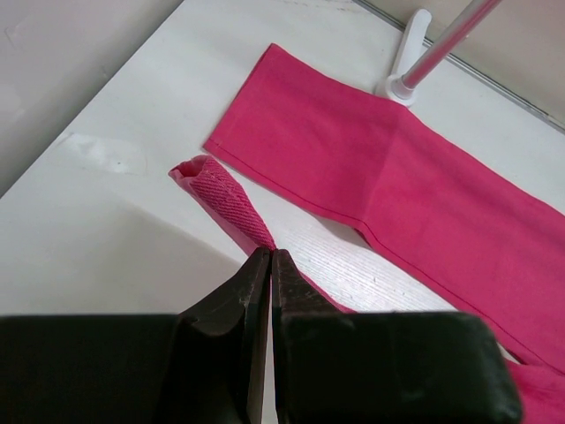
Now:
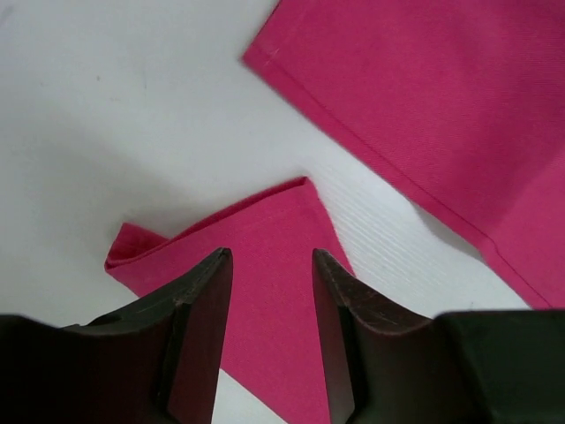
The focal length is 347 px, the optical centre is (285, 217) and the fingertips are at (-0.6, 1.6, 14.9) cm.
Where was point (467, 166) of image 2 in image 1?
[338, 188]
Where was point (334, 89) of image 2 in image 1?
[256, 159]
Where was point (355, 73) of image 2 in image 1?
[265, 150]
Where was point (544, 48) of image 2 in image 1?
[358, 131]
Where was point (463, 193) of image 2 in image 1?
[340, 202]
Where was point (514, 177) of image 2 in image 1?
[363, 188]
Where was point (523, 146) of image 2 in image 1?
[363, 173]
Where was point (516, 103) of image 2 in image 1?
[353, 156]
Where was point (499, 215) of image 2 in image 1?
[363, 209]
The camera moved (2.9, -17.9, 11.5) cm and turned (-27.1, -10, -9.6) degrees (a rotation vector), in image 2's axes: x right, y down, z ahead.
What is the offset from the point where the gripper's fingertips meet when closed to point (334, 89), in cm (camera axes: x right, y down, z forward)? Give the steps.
Match in image 1: (256, 159)
Lens distortion: small
Without the rotation = (256, 159) rotated by (27.1, 10, 9.6) degrees = (347, -40)
Shift in y = -40 − 89 = -129 px
Pixels from centre = -40 − 217 = -257 px
Depth = (focal length × move down − pixels from centre × move ahead) / shift = (347 × (-17.9) − (-257) × 11.5) / (-129) = (-6211.3 − (-2955.5)) / (-129) = -3255.8 / (-129) = 25.2 cm
Right of the camera = (x − centre x) × depth / focal length = (334 − 285) × 25.2 / 347 = 3.6 cm
Down from the camera = (y − centre y) × depth / focal length = (89 − 217) × 25.2 / 347 = -9.3 cm
Offset = (right, down, depth) − fingertips = (3.6, -9.3, 25.2) − (-0.6, 1.6, 14.9) = (4.2, -10.9, 10.3) cm
Between the fingers? no
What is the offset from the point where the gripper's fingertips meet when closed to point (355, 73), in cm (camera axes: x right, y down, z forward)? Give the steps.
Match in image 1: (265, 150)
Lens distortion: small
Without the rotation = (265, 150) rotated by (27.1, 10, 9.6) degrees = (360, -53)
Shift in y = -53 − 73 = -126 px
Pixels from centre = -53 − 217 = -270 px
Depth = (focal length × move down − pixels from centre × move ahead) / shift = (347 × (-17.9) − (-270) × 11.5) / (-126) = (-6211.3 − (-3105)) / (-126) = -3106.3 / (-126) = 24.7 cm
Right of the camera = (x − centre x) × depth / focal length = (355 − 285) × 24.7 / 347 = 5.0 cm
Down from the camera = (y − centre y) × depth / focal length = (73 − 217) × 24.7 / 347 = -10.3 cm
Offset = (right, down, depth) − fingertips = (5.0, -10.3, 24.7) − (-0.6, 1.6, 14.9) = (5.6, -11.9, 9.8) cm
Between the fingers? no
